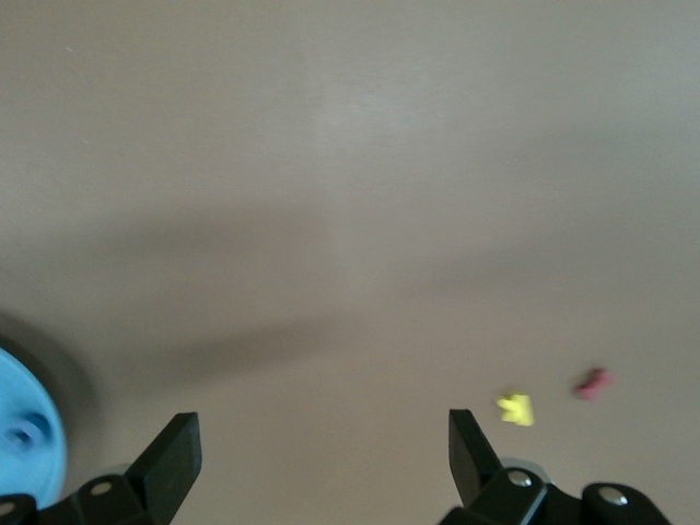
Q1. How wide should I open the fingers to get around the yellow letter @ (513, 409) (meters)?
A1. 0.03 m

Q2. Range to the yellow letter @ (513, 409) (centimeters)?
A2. 39 cm

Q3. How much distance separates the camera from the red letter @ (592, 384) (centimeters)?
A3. 40 cm

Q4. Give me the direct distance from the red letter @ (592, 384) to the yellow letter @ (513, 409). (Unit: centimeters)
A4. 8 cm

